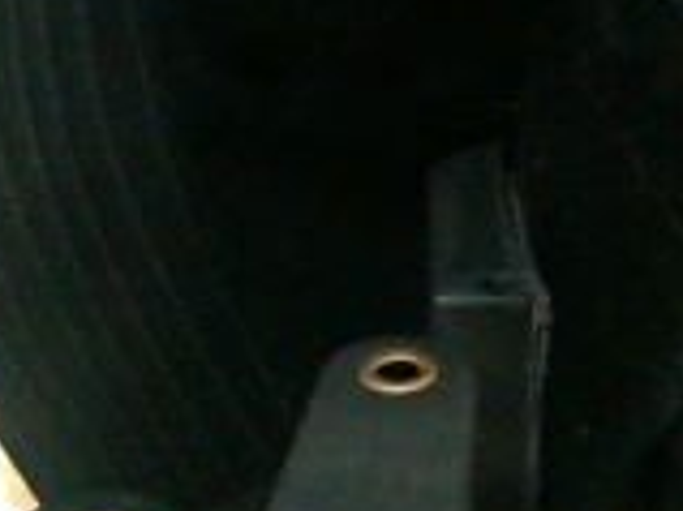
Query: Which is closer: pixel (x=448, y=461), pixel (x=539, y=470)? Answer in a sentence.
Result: Pixel (x=448, y=461) is the nearer one.
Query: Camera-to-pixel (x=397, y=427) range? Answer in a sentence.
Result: It's about 6.9 cm away.
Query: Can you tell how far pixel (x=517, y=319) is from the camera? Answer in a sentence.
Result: The depth is 7.9 cm.
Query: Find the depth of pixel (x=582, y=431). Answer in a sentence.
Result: It's about 8.0 cm away.
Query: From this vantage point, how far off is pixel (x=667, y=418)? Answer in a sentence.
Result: Its depth is about 7.5 cm.
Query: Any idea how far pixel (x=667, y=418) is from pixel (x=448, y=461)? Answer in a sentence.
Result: I get 2.1 cm.
